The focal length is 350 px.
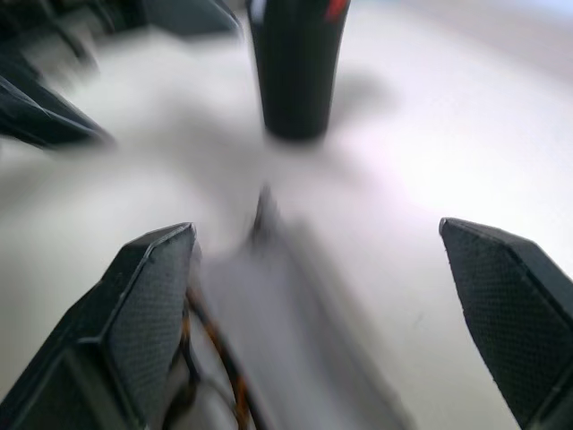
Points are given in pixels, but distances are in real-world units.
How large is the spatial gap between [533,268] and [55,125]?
127mm

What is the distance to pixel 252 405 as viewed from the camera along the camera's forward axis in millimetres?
170

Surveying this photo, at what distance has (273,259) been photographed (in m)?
0.225

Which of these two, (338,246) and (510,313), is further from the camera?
(338,246)

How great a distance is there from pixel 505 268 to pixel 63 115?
0.124 meters

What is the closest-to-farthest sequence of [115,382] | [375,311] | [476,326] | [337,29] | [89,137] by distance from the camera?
1. [115,382]
2. [476,326]
3. [89,137]
4. [375,311]
5. [337,29]

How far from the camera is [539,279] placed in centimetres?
6.4

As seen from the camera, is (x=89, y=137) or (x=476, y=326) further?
(x=89, y=137)

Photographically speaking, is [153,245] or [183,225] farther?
[183,225]

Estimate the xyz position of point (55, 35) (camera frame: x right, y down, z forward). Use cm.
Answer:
(-9.2, -7.2, 14.0)

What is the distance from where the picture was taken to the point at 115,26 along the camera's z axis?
6.29 inches

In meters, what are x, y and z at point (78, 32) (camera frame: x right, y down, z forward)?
(-0.087, -0.077, 0.148)

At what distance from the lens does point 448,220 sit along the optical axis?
10.1cm

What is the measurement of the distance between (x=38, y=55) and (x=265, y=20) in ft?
0.474

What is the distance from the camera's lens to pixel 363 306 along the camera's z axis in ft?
0.633

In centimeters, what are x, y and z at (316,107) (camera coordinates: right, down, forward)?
(2.7, -8.6, 28.2)

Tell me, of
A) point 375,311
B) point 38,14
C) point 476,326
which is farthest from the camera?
point 375,311

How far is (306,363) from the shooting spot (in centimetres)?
18.0

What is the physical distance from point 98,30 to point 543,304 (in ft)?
0.611

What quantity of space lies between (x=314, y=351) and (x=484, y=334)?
0.116 m

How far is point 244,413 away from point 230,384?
0.016 metres

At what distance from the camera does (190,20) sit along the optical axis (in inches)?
6.00

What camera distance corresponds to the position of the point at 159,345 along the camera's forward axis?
0.074m
